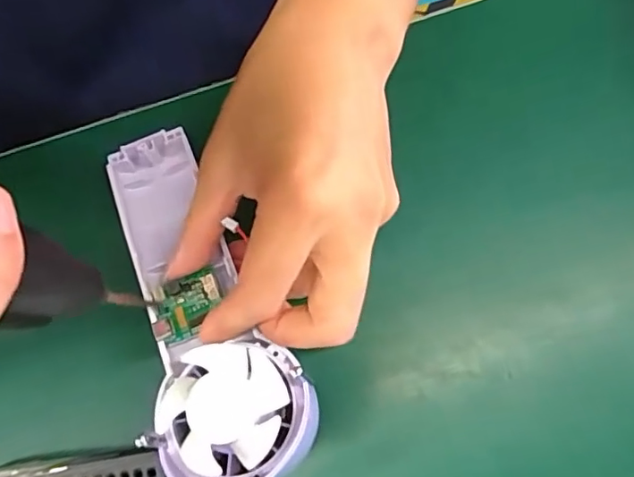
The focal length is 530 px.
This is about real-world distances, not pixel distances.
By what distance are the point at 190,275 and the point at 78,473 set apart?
0.321ft

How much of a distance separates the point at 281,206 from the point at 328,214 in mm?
17

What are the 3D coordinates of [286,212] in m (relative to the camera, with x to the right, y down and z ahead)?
(-0.010, -0.009, 0.181)

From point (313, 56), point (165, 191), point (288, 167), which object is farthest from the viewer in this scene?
point (165, 191)

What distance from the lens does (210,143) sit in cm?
21.9

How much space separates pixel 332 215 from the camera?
184 mm

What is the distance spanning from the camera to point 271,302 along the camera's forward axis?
0.645ft

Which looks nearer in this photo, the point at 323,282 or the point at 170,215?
the point at 323,282

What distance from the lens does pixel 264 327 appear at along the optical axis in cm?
22.1

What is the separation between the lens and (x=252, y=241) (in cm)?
19.1

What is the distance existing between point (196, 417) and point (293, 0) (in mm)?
171

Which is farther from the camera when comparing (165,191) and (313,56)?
(165,191)

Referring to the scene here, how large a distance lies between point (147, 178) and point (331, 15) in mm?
127

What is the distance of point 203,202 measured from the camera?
0.225 metres

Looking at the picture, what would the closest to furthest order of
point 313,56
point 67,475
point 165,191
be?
point 313,56
point 67,475
point 165,191

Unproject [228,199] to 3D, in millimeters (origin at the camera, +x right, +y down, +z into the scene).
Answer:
(-37, -16, 221)

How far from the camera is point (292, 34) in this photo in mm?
212

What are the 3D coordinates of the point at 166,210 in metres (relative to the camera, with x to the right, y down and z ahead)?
(-0.078, -0.015, 0.278)

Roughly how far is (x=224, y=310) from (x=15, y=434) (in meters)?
0.158

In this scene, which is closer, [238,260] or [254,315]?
[254,315]

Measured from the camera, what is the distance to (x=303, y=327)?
206 millimetres

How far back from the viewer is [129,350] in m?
0.311

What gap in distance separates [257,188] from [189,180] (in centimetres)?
9.8
